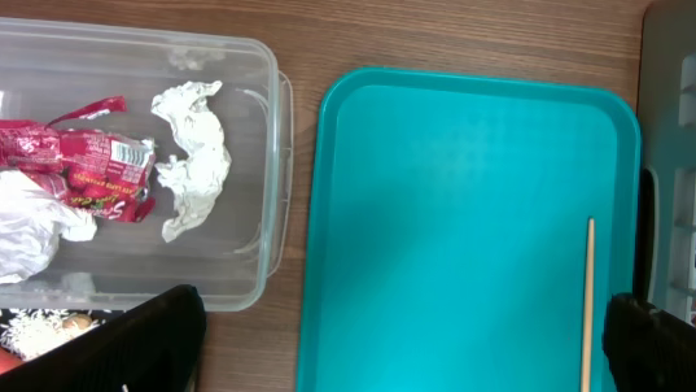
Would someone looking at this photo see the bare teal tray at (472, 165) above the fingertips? yes
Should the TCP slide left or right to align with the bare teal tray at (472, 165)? right
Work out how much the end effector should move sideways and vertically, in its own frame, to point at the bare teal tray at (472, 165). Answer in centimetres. 6.3 cm to the right; 10.9 cm down
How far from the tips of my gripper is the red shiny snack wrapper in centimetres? 36.6 cm
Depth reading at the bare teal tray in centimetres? 40.1 cm
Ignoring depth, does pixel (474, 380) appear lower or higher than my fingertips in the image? lower
